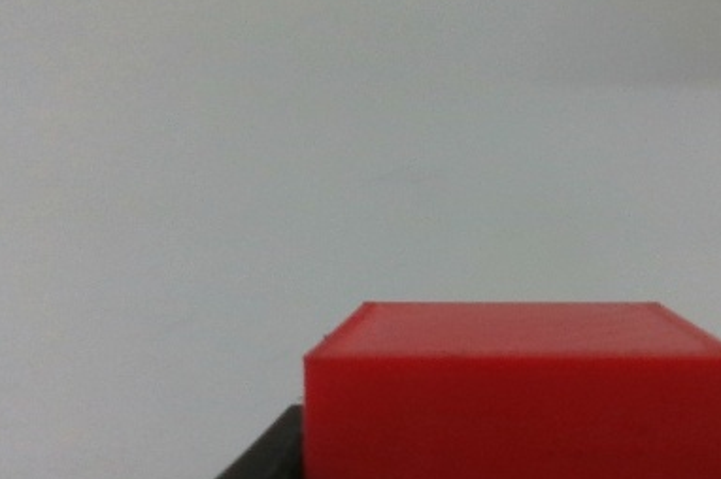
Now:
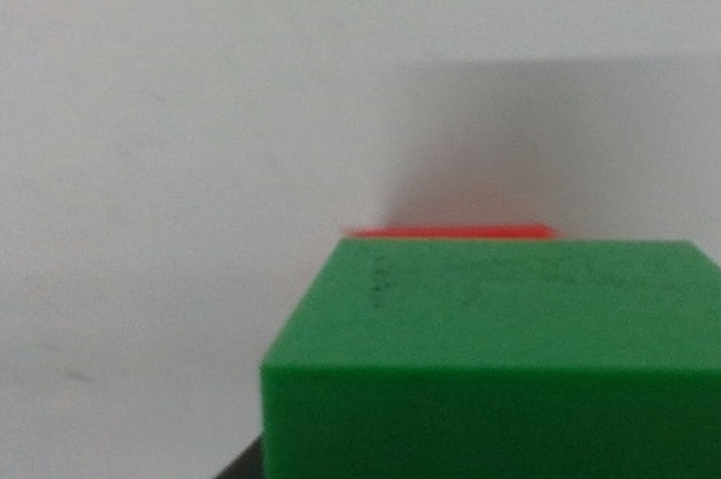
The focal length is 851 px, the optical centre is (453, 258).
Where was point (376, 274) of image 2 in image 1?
moved
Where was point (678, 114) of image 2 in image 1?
hidden
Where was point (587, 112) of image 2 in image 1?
hidden
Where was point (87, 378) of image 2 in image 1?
out of view
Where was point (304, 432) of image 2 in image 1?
on the gripper
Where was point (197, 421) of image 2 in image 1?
out of view
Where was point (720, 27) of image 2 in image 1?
hidden
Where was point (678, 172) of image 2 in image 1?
out of view
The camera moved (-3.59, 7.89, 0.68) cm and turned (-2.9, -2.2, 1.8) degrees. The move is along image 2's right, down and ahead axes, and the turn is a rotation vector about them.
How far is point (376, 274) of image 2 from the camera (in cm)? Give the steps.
Same point in image 1: it moved, so can't triangulate
Depth ≈ 11.4 cm
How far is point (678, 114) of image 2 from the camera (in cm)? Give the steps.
Same point in image 1: hidden, so can't triangulate
Depth ≈ 24.9 cm
